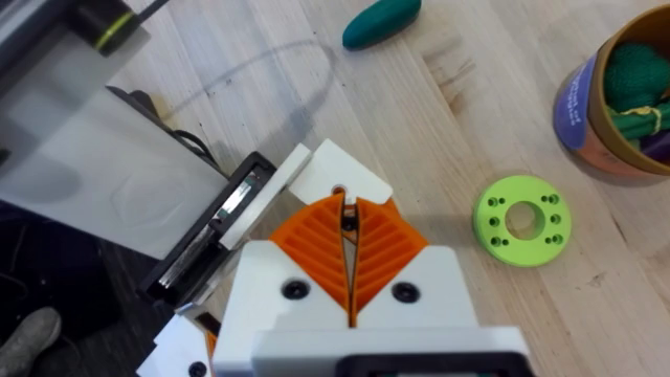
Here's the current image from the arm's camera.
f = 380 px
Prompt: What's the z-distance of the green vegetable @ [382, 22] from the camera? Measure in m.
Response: Roughly 0.36 meters from the viewpoint.

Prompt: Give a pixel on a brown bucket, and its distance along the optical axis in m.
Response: [618, 95], 0.33 meters

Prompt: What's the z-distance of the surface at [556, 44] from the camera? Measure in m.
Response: Close to 0.37 meters.

